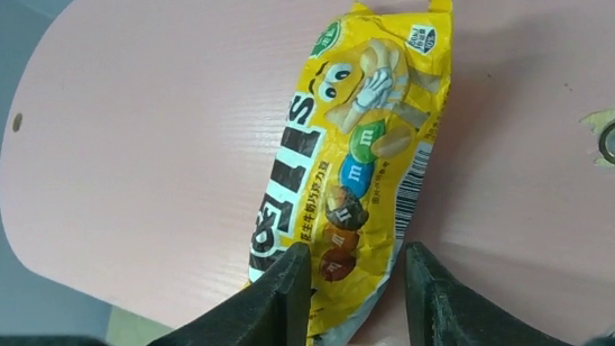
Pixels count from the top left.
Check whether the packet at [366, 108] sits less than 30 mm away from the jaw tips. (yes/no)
no

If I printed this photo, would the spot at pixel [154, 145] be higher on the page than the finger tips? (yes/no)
yes

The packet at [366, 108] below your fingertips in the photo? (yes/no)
no

